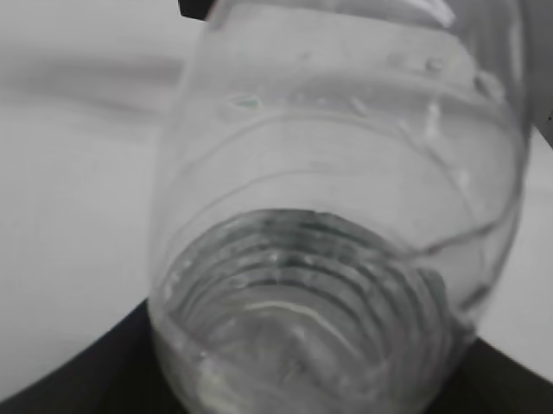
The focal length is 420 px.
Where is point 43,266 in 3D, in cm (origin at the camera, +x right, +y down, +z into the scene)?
(-10.3, 3.3, 18.9)

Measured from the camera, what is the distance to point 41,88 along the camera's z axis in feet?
1.08

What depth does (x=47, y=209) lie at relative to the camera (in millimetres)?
220

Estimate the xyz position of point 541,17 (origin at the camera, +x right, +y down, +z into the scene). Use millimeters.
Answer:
(363, -241, 587)

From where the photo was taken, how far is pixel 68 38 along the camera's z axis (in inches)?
16.53

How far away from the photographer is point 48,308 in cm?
17.2

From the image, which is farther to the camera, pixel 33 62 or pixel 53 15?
pixel 53 15

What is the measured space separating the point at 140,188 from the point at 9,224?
0.213ft

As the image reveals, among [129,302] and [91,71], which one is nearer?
[129,302]

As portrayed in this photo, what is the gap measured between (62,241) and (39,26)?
336 mm

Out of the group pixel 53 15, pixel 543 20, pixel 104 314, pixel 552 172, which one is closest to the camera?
pixel 104 314

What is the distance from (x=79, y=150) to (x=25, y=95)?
0.09 m

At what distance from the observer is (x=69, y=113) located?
301 millimetres

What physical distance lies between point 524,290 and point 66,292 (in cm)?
20.8

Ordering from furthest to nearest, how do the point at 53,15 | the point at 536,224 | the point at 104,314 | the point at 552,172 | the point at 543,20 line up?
the point at 543,20
the point at 53,15
the point at 552,172
the point at 536,224
the point at 104,314

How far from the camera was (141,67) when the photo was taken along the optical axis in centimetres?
37.9

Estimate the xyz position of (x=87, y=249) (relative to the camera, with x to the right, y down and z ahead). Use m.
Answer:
(-0.089, 0.027, 0.200)

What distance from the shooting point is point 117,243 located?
205 millimetres

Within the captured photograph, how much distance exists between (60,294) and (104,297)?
0.02 m

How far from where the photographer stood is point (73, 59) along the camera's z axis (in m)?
0.38

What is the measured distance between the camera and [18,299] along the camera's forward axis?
17.4 centimetres

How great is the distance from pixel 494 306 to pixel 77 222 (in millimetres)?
203

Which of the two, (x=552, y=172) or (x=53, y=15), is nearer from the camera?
(x=552, y=172)
